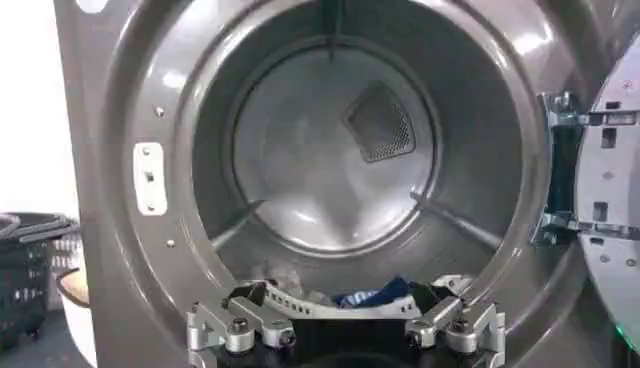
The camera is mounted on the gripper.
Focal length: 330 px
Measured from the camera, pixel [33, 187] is 6.8cm away.
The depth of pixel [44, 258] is 6.4cm.
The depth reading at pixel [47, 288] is 6.5cm.
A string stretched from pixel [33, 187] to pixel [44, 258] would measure 1.5cm.
